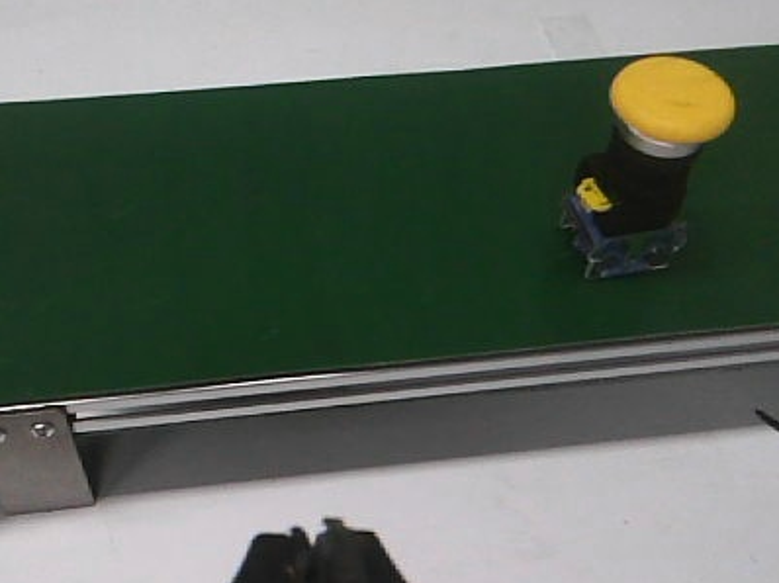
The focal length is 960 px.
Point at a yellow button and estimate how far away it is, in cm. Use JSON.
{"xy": [674, 100], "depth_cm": 30.8}
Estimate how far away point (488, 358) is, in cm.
32.9
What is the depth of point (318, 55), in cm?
52.6
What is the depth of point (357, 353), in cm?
32.8
